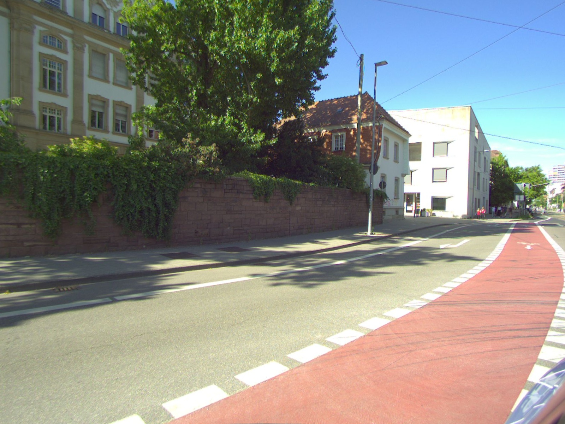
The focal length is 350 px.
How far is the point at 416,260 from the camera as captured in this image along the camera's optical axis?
10.5 metres

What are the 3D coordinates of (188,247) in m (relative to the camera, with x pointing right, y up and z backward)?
(-3.05, -1.09, -11.22)

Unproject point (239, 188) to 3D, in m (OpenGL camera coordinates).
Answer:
(-1.64, 0.88, -13.29)

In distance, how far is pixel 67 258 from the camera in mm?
8637

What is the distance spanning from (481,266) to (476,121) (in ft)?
148

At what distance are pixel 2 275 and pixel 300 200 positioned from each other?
39.3ft

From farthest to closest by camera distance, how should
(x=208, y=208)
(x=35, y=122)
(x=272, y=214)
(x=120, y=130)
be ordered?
(x=120, y=130) → (x=35, y=122) → (x=272, y=214) → (x=208, y=208)

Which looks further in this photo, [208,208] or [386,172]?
[386,172]

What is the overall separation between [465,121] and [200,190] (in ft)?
140

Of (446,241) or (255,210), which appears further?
(446,241)

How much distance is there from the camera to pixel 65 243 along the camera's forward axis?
362 inches

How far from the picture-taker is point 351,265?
31.4 ft

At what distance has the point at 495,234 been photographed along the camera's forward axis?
19.7m

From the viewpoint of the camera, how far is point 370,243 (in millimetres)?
14946

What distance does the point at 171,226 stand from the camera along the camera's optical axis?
1080 centimetres

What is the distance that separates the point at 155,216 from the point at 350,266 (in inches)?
233

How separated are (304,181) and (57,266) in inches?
554

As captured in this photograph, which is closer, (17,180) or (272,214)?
(17,180)

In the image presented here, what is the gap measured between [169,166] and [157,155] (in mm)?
481

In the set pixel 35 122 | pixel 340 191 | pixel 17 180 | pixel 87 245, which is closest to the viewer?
pixel 17 180

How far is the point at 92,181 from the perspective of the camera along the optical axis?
30.5ft

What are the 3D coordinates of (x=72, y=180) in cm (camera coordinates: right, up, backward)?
(-564, 81, -916)

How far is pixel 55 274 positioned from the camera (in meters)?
7.03
